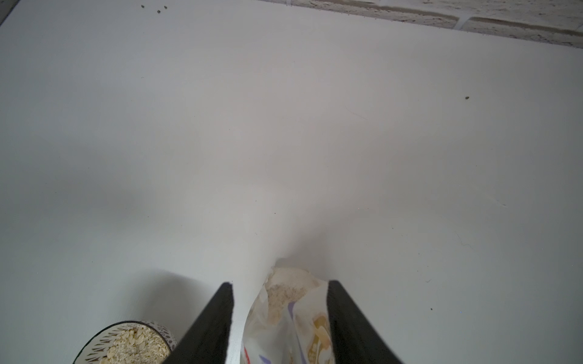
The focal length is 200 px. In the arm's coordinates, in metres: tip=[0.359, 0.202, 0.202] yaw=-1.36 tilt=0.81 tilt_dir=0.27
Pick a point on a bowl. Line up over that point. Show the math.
Bowl: at (94, 352)
Spot straight below the gripper: (290, 270)
Offset right in the picture: about -0.210 m
Offset up in the picture: about -0.078 m
Picture right, in the arm's axes = (cos(yaw), sin(yaw)) = (cos(-1.36), sin(-1.36)) = (0.209, -0.978)
Picture up, in the arm's axes = (-sin(yaw), cos(yaw)) = (0.978, 0.209)
Move = offset right * picture right + offset up * picture up = -0.210 * (0.209, -0.978) + (-0.078) * (0.978, 0.209) = (-0.120, 0.189) m
Goal = tip + move = (0.359, 0.202) + (-0.120, 0.189) = (0.239, 0.391) m
Length of the move = sqrt((-0.120)^2 + 0.189^2) = 0.224 m
Already lined up (within 0.02 m)? 0.224 >= 0.02, so no
